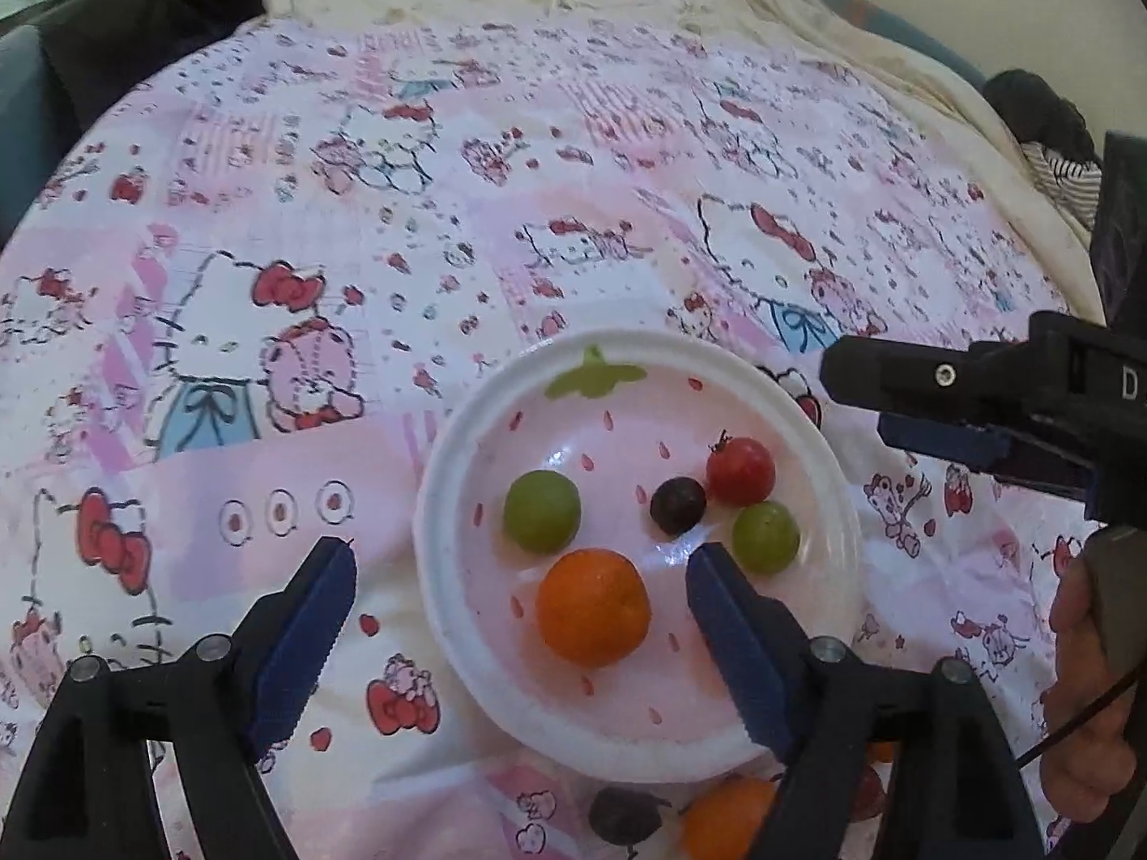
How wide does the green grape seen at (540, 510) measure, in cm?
The span of the green grape seen at (540, 510) from edge to edge is 2.9 cm.
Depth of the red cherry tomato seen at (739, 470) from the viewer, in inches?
The red cherry tomato seen at (739, 470) appears at a camera distance of 8.0 in.
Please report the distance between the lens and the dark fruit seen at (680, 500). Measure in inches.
The camera sees the dark fruit seen at (680, 500) at a depth of 8.0 in.
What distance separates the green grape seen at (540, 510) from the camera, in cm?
The range from the camera to the green grape seen at (540, 510) is 18.5 cm.
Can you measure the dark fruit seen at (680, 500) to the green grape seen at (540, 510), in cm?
The real-world distance between the dark fruit seen at (680, 500) and the green grape seen at (540, 510) is approximately 6.3 cm.
